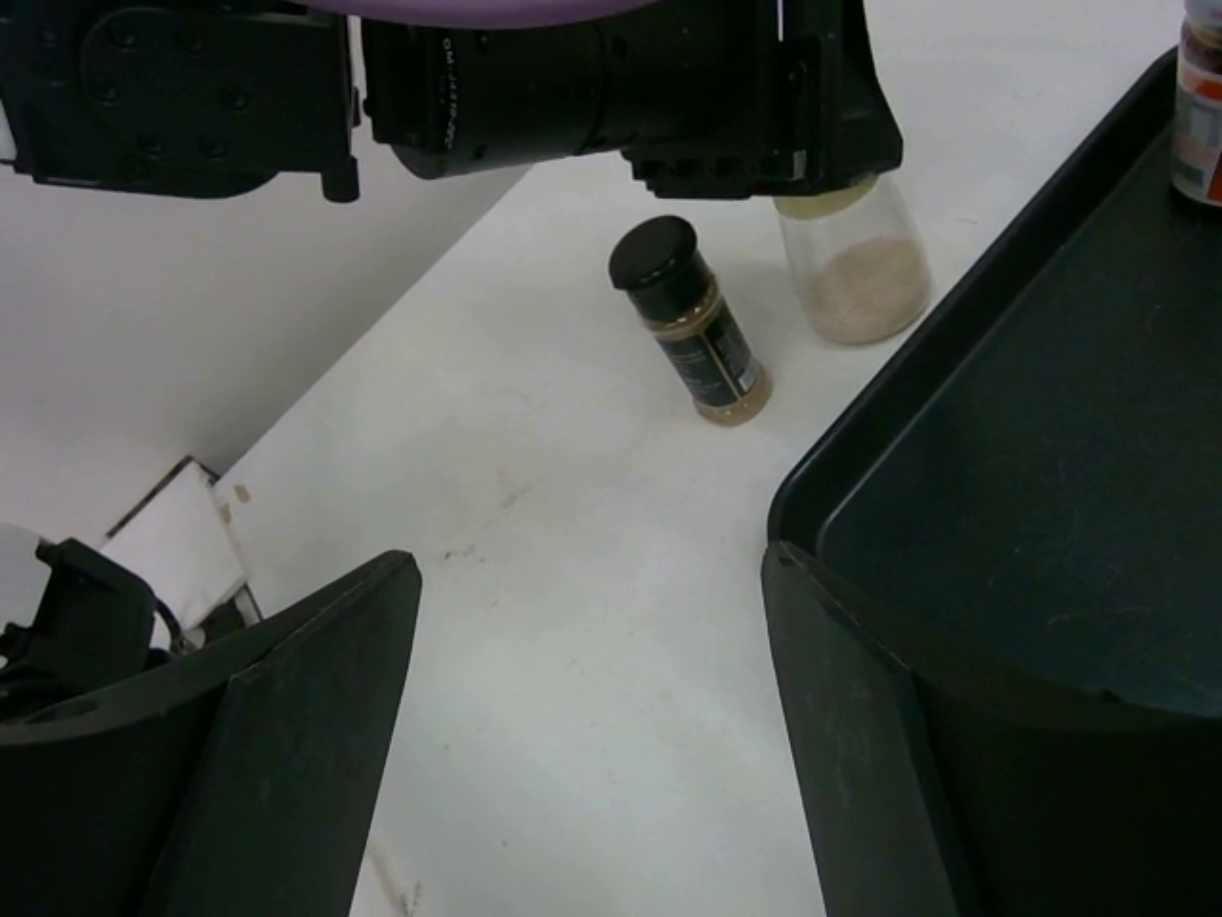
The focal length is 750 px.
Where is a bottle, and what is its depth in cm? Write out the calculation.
Position in the image: (860, 268)
Opposite edges: (791, 278), (923, 246)
Size in pixels = sqrt((923 - 791)^2 + (278 - 246)^2) = 136 px
True size ≈ 6.0 cm
Depth = focal length * true size / size in pixels = 750 * 6.0 / 136 = 33.1 cm
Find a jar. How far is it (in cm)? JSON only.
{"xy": [1190, 128], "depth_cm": 30.0}
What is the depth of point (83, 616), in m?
0.333
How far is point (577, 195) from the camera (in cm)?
59.1
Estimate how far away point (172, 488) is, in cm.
63.2
